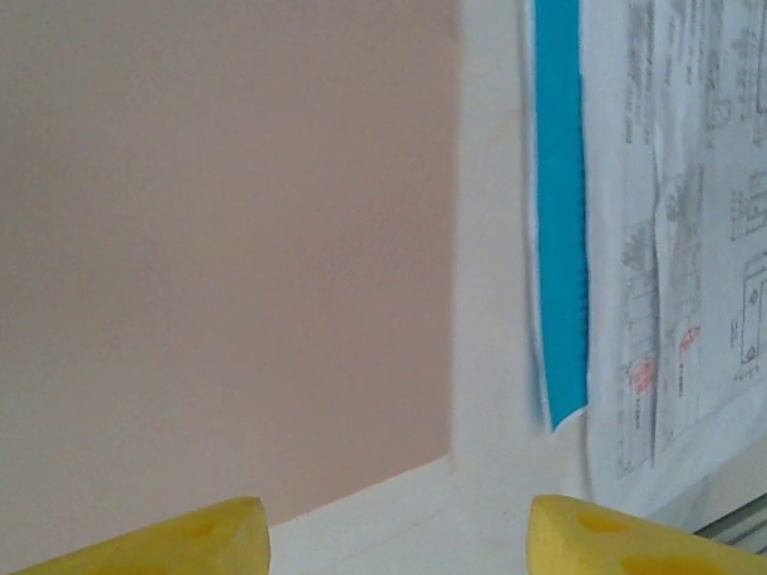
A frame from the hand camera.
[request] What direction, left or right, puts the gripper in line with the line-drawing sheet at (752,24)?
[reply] right
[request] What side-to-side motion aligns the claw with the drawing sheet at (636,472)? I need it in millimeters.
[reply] right 143 millimeters
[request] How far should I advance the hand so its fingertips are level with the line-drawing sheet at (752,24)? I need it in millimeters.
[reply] about 267 millimeters
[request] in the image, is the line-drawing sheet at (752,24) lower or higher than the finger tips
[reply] higher
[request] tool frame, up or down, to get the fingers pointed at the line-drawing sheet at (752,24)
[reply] up
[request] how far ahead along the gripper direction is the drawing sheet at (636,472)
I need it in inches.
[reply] about 7.8 inches
